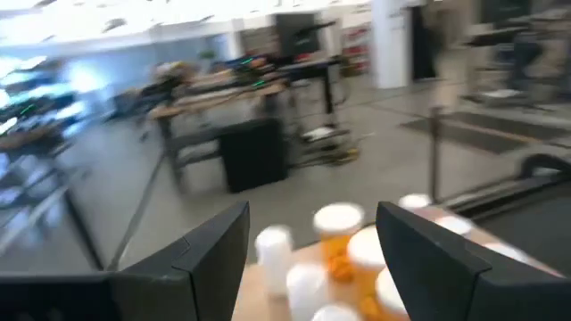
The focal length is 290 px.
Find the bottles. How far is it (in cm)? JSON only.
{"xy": [338, 232], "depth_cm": 25.9}
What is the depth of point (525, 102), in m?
3.50
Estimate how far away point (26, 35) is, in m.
3.50
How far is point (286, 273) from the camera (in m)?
0.27
